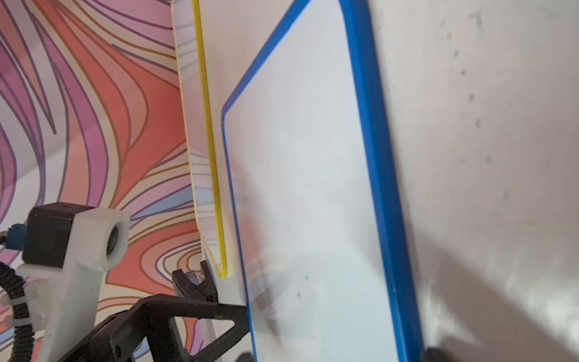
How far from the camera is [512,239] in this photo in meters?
0.07

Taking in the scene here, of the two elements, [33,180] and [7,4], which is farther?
[33,180]

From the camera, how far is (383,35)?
9.4 centimetres

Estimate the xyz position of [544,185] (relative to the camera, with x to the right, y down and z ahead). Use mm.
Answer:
(44, 1, 60)

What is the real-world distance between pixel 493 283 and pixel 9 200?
651 mm

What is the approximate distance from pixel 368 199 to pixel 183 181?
549 millimetres

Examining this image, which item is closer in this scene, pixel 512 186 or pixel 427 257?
pixel 512 186

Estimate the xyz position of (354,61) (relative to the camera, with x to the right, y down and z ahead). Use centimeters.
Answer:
(1.9, -3.2, 10.5)

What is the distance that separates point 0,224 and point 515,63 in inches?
26.68

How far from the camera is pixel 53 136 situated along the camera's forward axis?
56.4cm

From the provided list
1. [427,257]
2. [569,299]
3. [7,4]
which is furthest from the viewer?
[7,4]

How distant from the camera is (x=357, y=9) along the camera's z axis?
3.95 inches

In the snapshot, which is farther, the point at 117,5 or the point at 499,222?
the point at 117,5

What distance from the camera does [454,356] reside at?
0.09 m

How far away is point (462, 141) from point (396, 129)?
2.5 centimetres

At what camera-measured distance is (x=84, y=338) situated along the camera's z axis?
26.2 cm

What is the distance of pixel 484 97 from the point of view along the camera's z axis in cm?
6.7

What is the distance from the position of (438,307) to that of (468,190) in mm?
33

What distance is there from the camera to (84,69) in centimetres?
54.5

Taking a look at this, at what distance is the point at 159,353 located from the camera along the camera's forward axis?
317 millimetres

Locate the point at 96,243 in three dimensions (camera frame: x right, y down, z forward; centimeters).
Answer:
(-11.6, 3.5, 25.7)

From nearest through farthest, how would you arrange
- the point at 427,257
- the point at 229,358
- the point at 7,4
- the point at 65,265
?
1. the point at 427,257
2. the point at 65,265
3. the point at 229,358
4. the point at 7,4

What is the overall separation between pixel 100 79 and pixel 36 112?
0.286ft
